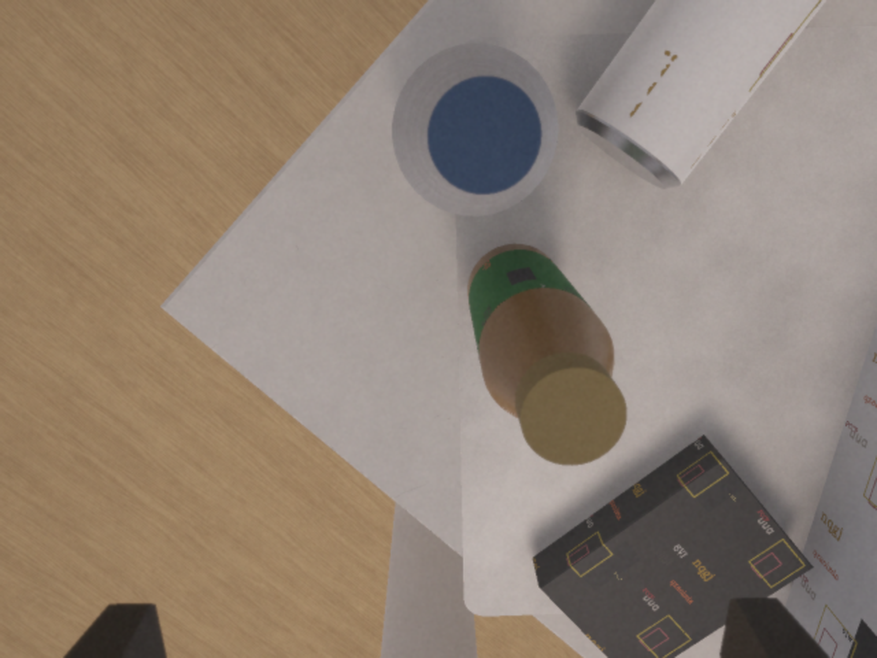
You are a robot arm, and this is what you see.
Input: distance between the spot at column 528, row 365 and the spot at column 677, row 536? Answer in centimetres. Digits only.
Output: 19
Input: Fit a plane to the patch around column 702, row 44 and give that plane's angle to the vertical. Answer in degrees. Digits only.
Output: 73
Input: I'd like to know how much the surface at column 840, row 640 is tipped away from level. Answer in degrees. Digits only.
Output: 90
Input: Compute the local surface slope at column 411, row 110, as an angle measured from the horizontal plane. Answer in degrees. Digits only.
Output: 63
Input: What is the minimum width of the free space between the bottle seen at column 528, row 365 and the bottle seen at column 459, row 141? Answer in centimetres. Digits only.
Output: 3
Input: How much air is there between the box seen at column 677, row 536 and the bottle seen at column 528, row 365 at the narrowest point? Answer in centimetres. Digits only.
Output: 10
